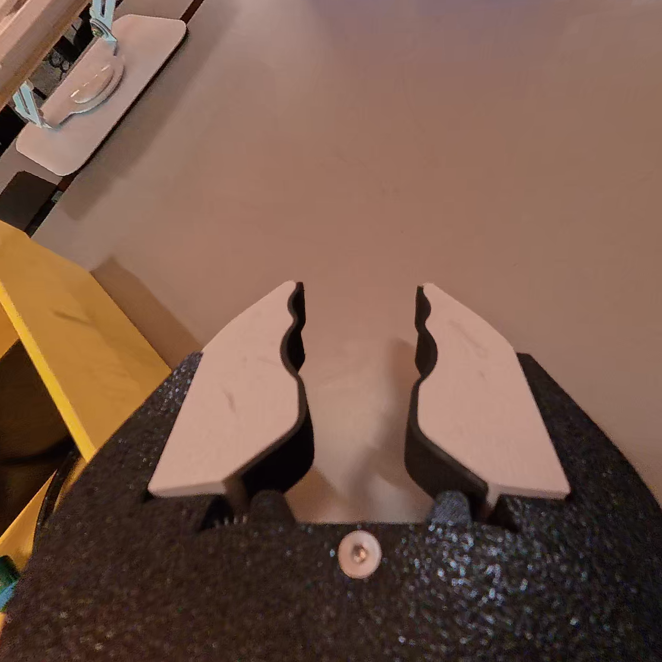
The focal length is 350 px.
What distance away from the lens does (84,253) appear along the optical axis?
0.342 metres

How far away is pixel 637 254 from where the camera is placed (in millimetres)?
161

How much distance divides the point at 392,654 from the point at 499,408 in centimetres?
4.8

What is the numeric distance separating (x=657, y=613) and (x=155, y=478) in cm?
7.9

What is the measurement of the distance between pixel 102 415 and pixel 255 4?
0.443 meters

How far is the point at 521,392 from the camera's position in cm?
7.6

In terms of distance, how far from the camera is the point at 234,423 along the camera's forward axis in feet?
0.247

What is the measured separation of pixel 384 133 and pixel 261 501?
260 mm

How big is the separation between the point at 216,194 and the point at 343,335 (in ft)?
0.586

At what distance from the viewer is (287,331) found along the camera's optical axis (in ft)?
0.329

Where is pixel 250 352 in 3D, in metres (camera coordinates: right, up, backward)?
(-0.020, -0.005, -0.094)

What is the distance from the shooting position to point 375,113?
10.10 inches

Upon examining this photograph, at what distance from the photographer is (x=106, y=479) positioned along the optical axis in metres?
0.068

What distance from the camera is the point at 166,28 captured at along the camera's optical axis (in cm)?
41.3

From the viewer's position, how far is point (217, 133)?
32.4cm

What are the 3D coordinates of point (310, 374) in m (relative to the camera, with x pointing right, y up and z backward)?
(-0.011, -0.026, -0.216)

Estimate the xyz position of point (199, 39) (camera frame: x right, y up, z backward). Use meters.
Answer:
(-0.143, 0.325, -0.387)
